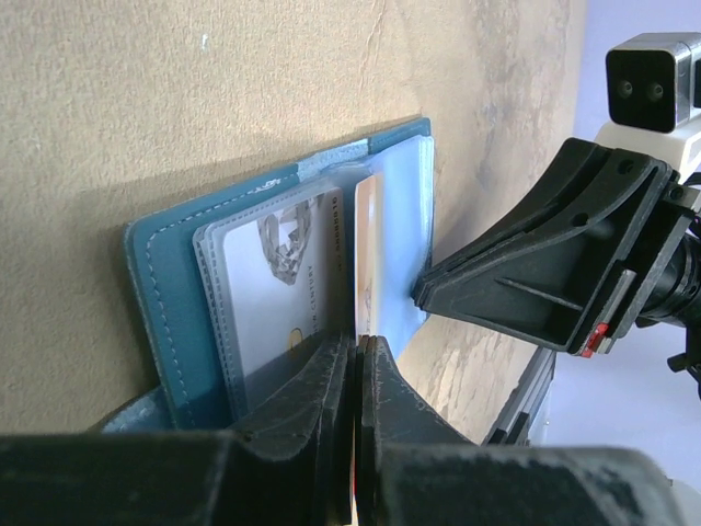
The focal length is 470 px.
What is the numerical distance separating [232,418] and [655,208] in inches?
8.26

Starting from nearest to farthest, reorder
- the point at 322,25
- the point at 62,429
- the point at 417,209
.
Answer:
the point at 62,429 < the point at 322,25 < the point at 417,209

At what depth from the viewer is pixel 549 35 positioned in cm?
39.9

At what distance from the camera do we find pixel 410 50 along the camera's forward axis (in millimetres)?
198

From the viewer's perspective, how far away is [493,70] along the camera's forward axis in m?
0.291

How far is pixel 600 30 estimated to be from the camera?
0.574m

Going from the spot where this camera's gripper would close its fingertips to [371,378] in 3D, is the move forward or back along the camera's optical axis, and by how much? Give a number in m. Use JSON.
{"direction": "back", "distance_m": 0.045}

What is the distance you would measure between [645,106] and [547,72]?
21.1cm

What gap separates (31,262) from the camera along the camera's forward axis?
91 mm

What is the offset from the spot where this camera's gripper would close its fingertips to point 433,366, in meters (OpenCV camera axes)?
(0.047, 0.037, 0.132)

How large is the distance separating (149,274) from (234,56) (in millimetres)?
60

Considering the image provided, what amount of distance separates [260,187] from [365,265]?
45 millimetres

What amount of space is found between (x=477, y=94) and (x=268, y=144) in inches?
7.04

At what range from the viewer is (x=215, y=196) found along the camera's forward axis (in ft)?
0.396

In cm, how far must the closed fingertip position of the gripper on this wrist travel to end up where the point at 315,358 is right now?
3.2

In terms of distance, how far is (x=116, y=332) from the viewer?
0.107m

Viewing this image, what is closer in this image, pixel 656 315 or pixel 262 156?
pixel 262 156

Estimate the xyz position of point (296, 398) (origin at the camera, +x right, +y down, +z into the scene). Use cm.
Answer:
(-1.0, 2.6, 9.2)

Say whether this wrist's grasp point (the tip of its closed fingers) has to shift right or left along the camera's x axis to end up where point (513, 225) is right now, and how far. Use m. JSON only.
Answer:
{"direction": "right", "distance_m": 0.077}

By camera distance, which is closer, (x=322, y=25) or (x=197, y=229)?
(x=197, y=229)

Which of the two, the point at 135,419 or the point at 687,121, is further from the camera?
the point at 687,121

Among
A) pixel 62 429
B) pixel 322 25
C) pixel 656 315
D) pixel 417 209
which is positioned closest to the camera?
pixel 62 429

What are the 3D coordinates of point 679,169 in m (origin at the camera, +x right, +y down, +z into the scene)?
(0.158, -0.045, 0.214)

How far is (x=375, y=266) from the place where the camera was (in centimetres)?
17.1

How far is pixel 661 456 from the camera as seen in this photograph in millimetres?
648

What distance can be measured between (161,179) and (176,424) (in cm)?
5.6

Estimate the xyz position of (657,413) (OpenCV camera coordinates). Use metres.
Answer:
(0.442, 0.217, 0.639)
